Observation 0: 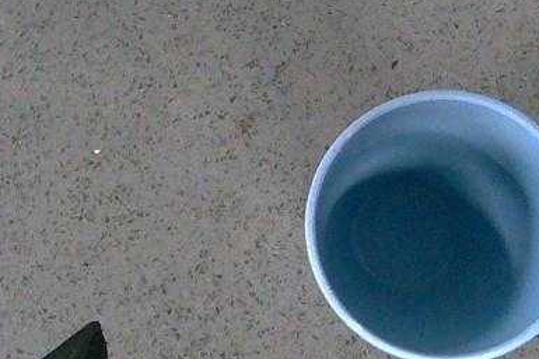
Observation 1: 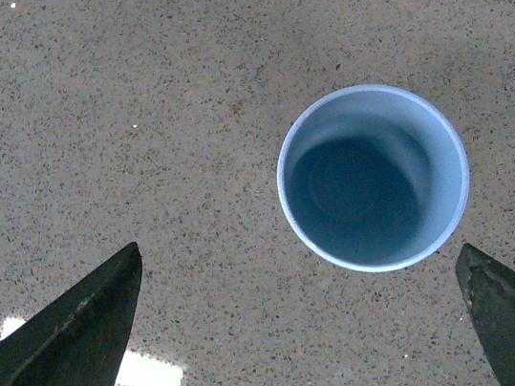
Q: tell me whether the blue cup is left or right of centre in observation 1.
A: right
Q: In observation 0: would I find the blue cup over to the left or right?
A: right
